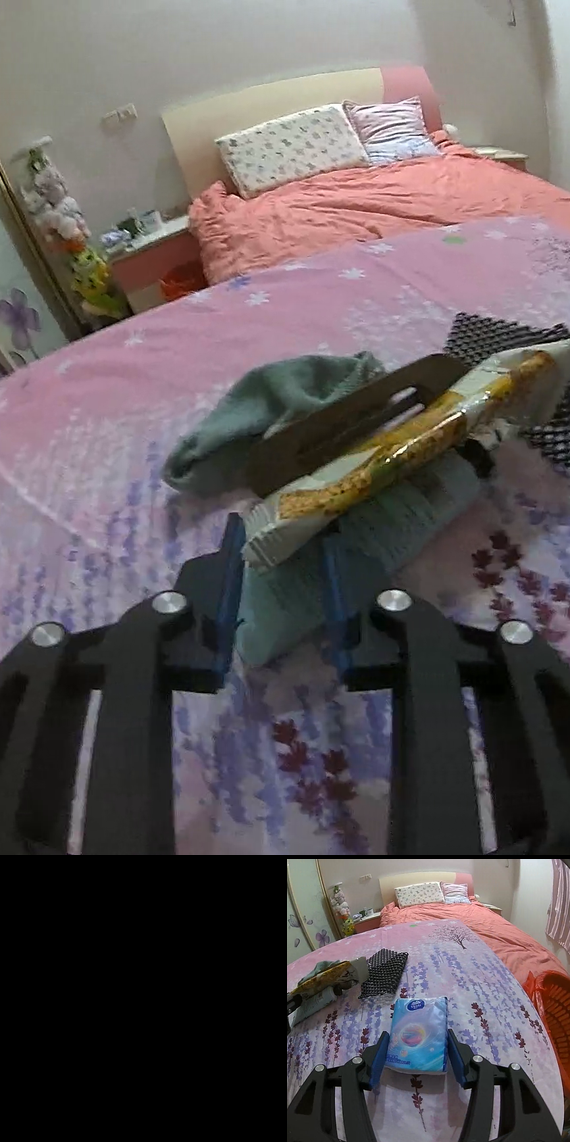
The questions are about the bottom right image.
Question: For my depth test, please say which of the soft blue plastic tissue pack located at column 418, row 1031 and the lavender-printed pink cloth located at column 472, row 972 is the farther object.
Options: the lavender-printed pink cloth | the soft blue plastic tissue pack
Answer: the lavender-printed pink cloth

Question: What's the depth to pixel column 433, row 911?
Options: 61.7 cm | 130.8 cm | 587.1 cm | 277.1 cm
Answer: 130.8 cm

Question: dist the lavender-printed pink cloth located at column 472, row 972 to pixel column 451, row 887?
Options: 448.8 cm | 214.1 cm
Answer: 214.1 cm

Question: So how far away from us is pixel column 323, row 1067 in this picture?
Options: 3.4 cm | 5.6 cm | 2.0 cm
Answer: 5.6 cm

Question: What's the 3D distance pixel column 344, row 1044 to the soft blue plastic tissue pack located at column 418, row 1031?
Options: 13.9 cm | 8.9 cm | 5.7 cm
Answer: 8.9 cm

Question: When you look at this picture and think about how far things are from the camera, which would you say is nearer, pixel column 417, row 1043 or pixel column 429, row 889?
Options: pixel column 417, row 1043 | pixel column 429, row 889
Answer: pixel column 417, row 1043

